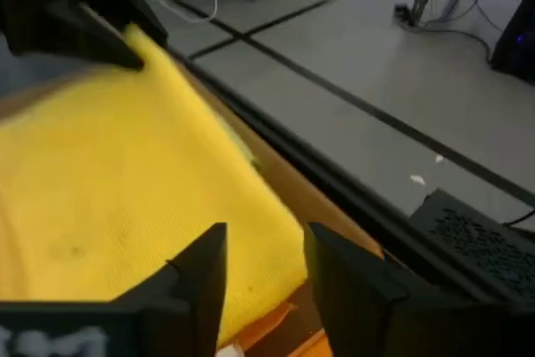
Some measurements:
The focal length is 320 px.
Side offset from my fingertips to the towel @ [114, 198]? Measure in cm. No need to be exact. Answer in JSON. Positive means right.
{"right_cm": -8}
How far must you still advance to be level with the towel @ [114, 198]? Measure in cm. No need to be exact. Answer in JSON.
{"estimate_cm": 8}
